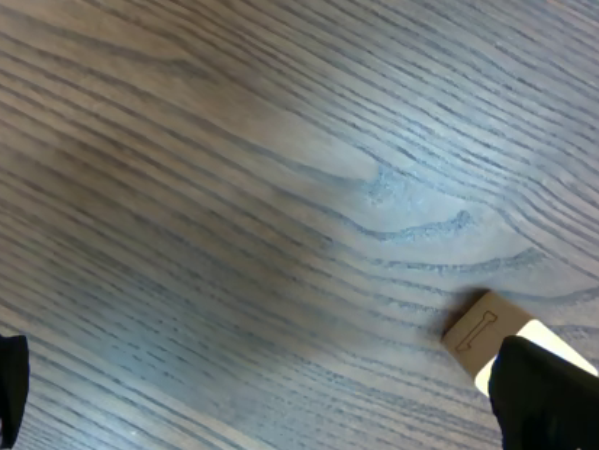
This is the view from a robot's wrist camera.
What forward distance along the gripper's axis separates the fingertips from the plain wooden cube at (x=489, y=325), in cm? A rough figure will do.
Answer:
6 cm ahead.
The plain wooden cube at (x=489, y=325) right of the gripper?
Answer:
Yes
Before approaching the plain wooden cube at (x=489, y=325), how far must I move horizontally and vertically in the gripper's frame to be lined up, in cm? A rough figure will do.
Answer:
Move 9 cm to the right and 4 cm down.
